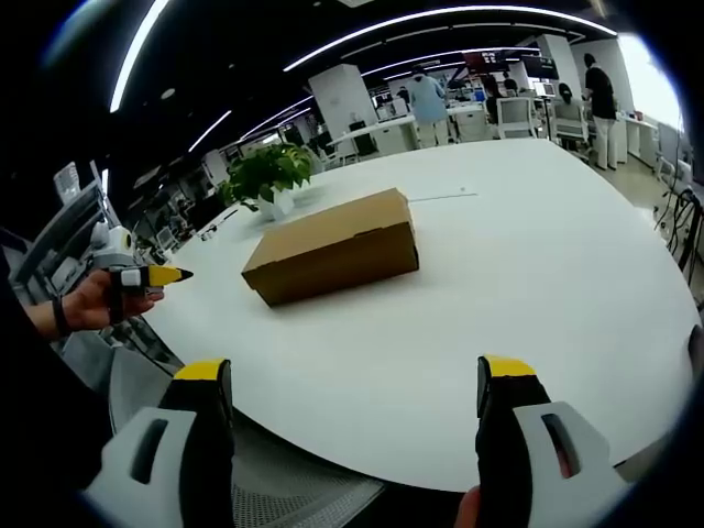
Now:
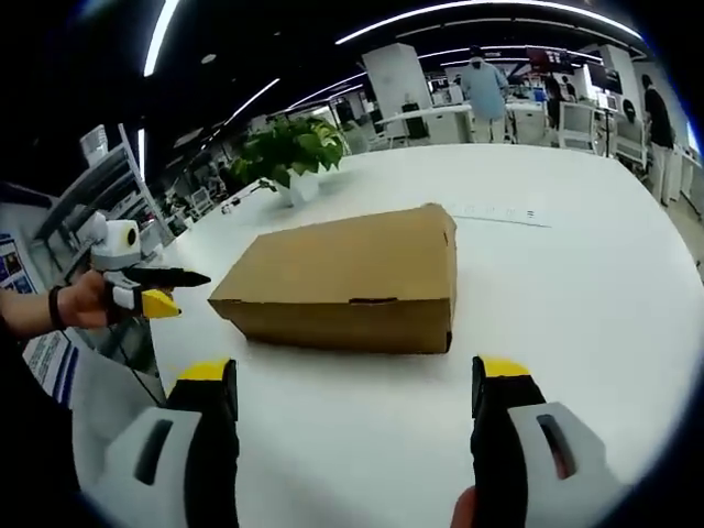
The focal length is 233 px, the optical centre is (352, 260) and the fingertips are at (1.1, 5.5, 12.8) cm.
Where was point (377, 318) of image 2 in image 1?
[364, 249]
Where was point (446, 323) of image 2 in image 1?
[412, 242]
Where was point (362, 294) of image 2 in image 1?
[360, 231]
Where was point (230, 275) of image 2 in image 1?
[255, 253]
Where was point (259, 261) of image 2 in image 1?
[275, 240]
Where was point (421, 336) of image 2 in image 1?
[397, 254]
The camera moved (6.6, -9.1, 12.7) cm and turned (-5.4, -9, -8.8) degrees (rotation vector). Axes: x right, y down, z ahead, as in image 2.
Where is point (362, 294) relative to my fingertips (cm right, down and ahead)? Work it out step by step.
In image 1: (360, 231)
Lens distortion: small
Corrected for the turn = (360, 231) rotated by (5.4, 9, 8.8) degrees = (404, 212)
Parallax in y = 212 - 294 = -82 px
Pixels from centre = 212 - 260 = -48 px
Depth = (focal length × move down - pixels from centre × move ahead) / parallax = (233 × (-9.1) - (-48) × 12.7) / (-82) = (-2120.3 - (-609.6)) / (-82) = -1510.7 / (-82) = 18.4 cm
Right of the camera = (x - centre x) × depth / focal length = (362 - 352) × 18.4 / 233 = 0.8 cm
Down from the camera = (y - centre y) × depth / focal length = (294 - 260) × 18.4 / 233 = 2.7 cm
Offset = (right, down, depth) - fingertips = (0.8, 2.7, 18.4) - (1.1, 5.5, 12.8) = (-0.3, -2.8, 5.6) cm
Between the fingers? no
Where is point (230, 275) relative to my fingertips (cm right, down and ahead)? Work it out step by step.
In image 1: (255, 253)
Lens distortion: too large to triangulate
Depth ≈ 29.3 cm
Right of the camera ≈ -17.2 cm
Down from the camera ≈ 2.1 cm
Offset = (right, down, depth) - fingertips = (-17.2, 2.1, 29.3) - (1.1, 5.5, 12.8) = (-18.3, -3.4, 16.5) cm
Between the fingers? no
